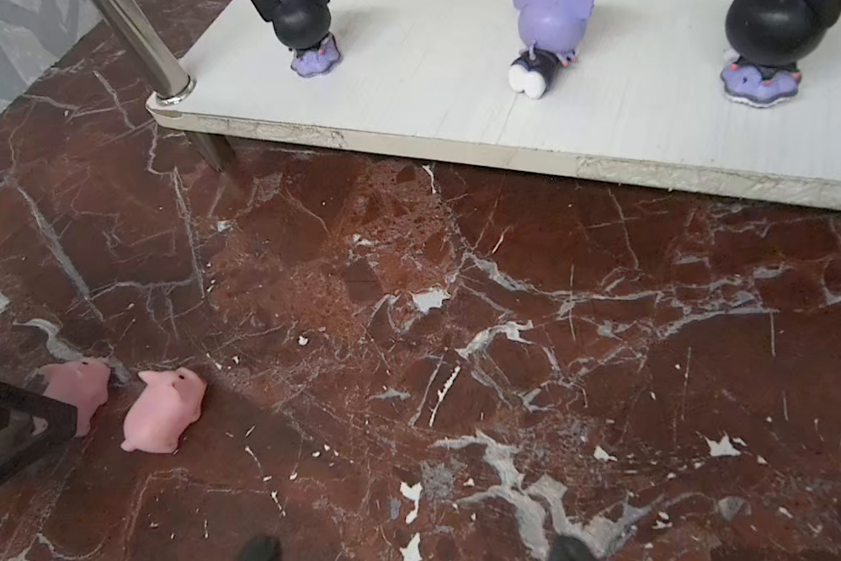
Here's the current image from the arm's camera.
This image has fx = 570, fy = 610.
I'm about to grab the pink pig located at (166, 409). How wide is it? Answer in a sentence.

It's about 34 millimeters across.

